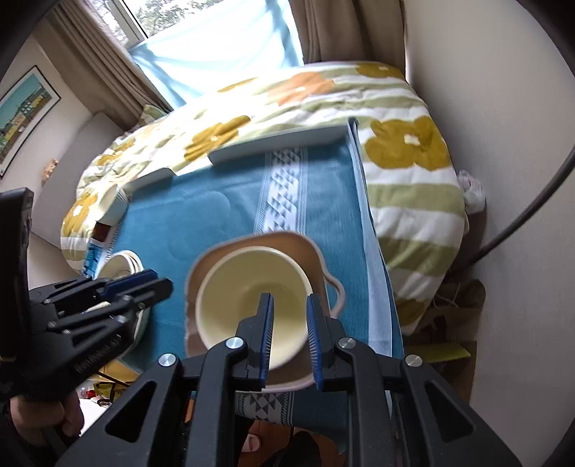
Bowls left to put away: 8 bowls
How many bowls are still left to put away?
8 bowls

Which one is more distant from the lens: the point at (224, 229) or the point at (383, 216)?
point at (383, 216)

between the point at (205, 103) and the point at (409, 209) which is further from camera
point at (205, 103)

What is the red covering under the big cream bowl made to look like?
The covering is blue rather than red, with a pale patterned strip running along it.

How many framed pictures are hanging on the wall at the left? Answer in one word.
One

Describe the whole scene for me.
A wide-angle view looks down on a table with a blue covering, where a large cream bowl sits inside a brown tray-like piece with a handle. Behind it is a surface covered in patterned fabric with yellow flowers, near a window with curtains. Black gripper parts reach in from the bottom and left, and a plain pale wall is on the right.

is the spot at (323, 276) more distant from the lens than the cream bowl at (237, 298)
no

